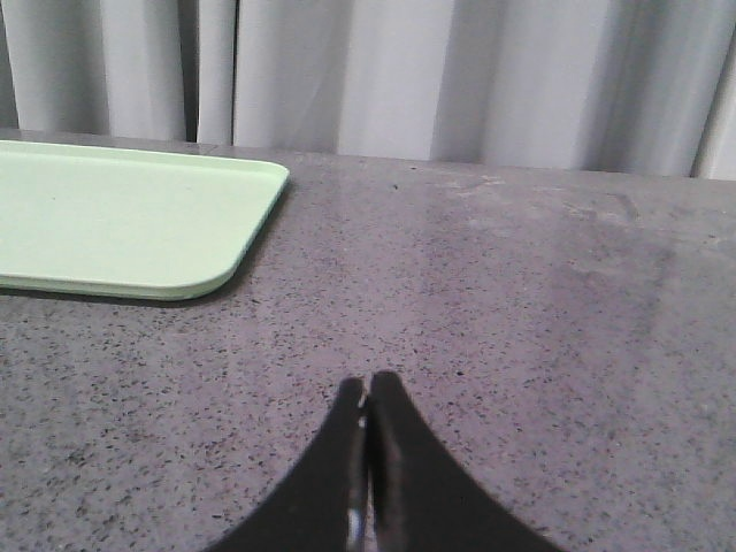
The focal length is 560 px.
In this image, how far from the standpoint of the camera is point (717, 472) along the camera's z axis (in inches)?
8.82

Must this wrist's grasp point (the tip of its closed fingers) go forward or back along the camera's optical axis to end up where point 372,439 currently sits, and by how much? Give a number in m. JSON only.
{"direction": "back", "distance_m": 0.029}

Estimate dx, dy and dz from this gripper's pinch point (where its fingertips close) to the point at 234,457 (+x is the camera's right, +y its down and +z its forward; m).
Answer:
(-0.052, 0.042, 0.099)

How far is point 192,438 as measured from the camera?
22.3 centimetres

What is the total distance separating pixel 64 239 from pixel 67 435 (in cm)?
19.9

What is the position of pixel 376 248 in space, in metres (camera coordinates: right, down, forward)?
(0.009, -0.010, 0.405)

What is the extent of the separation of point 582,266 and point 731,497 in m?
0.206

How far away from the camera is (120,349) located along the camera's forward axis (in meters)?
0.275

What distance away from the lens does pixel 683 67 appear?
587 mm

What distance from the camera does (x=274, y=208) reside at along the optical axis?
18.48 inches

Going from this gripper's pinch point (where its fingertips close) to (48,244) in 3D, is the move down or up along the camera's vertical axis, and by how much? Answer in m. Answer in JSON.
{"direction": "up", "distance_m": 0.044}

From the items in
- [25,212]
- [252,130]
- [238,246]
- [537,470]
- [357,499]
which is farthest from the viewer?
[252,130]

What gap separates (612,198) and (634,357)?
0.966 ft

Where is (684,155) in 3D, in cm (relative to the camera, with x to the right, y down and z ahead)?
(35.1, -11.7, 62.7)

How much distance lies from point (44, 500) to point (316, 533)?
0.173 meters

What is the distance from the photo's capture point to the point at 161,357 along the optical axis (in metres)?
0.271

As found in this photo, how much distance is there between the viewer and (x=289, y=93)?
617 millimetres

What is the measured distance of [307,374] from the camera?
0.871ft

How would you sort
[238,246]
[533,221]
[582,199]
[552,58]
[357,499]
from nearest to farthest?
[357,499]
[238,246]
[533,221]
[582,199]
[552,58]

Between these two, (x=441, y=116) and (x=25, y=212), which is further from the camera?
(x=441, y=116)

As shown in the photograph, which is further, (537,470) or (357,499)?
(537,470)

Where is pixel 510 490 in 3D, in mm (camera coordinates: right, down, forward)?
(53, 83, 209)

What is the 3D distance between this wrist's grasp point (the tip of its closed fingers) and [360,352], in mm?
168

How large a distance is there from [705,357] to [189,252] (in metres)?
0.309

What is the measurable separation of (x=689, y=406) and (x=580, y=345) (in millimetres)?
58

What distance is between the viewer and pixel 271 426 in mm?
233

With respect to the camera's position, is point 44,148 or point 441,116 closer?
point 44,148
